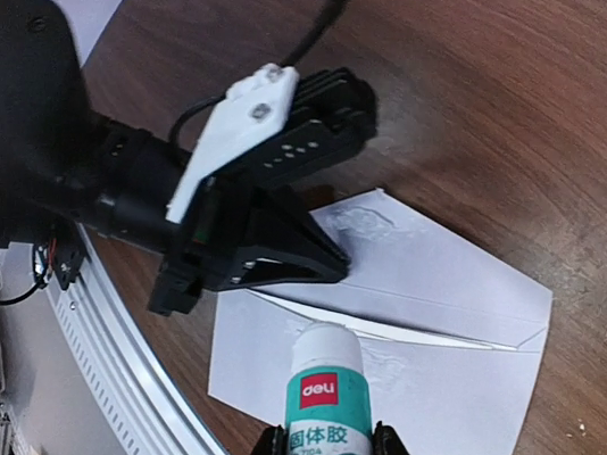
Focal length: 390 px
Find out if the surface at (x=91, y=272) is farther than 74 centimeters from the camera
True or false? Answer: False.
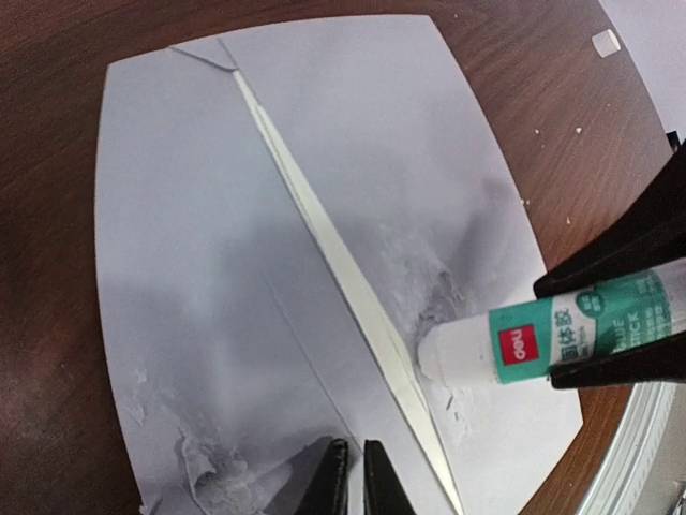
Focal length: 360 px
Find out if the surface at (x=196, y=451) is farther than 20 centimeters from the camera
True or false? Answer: False.
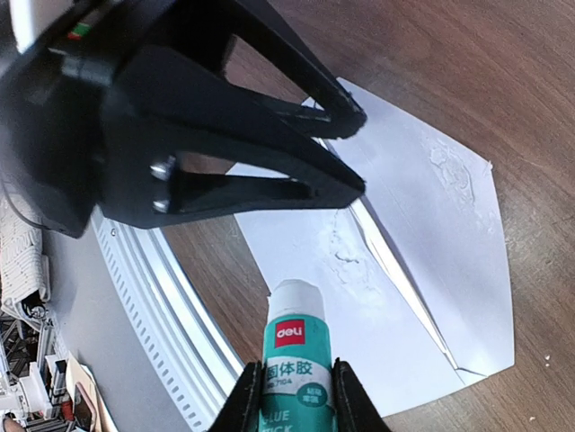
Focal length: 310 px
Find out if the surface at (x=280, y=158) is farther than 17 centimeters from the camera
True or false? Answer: False.
